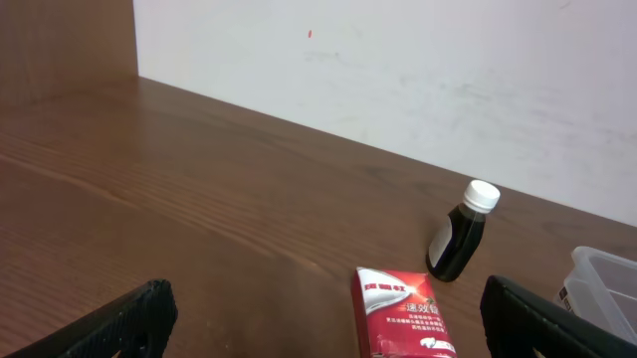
[request] What's the sideways correction so the jaws line up with the dark bottle located at (460, 237)? Report lengths in mm.
[reply] 142 mm to the right
[request] to get to the small red carton located at (404, 313), which way does the gripper go and how far on each axis
Report lengths in mm.
[reply] 68 mm to the right, 138 mm down, 114 mm forward
